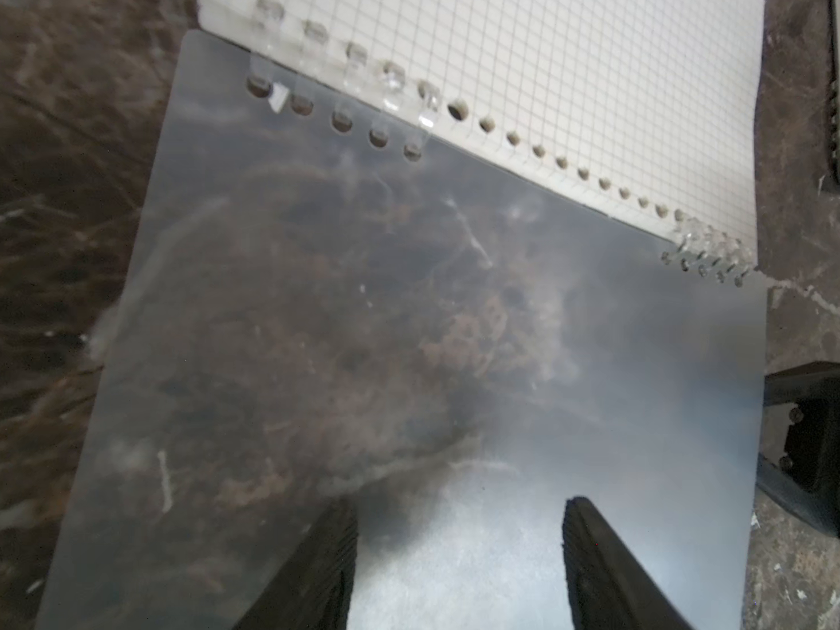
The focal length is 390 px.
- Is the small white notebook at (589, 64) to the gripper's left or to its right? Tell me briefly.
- In this image, the small white notebook at (589, 64) sits on the gripper's right.
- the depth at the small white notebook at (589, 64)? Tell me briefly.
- The camera is separated from the small white notebook at (589, 64) by 5.4 inches.
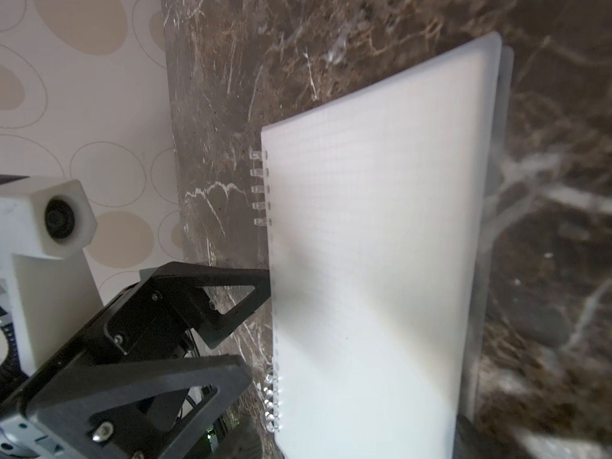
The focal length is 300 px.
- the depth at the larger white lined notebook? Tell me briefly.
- The camera is separated from the larger white lined notebook by 4.6 inches.
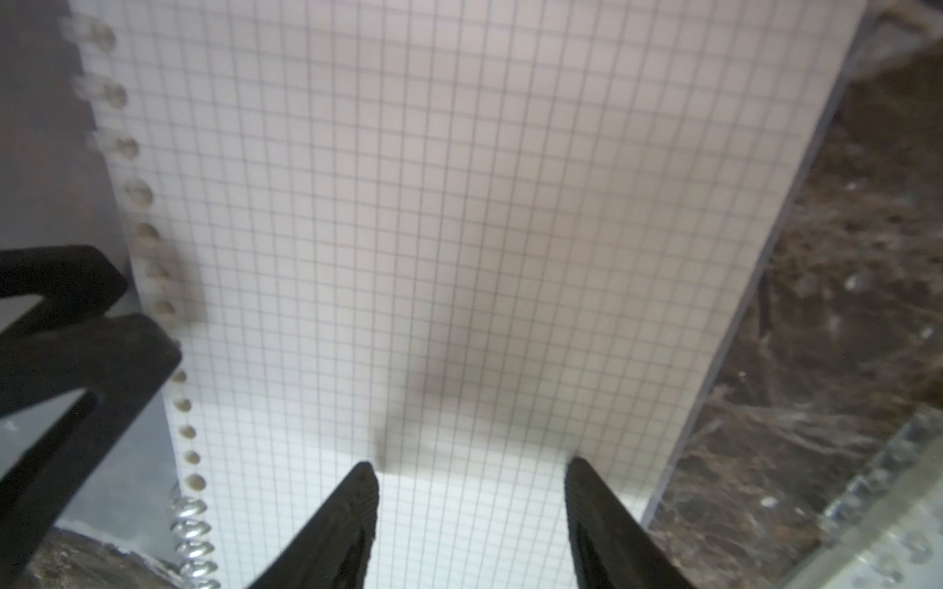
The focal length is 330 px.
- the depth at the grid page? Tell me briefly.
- The camera is separated from the grid page by 3.0 inches.
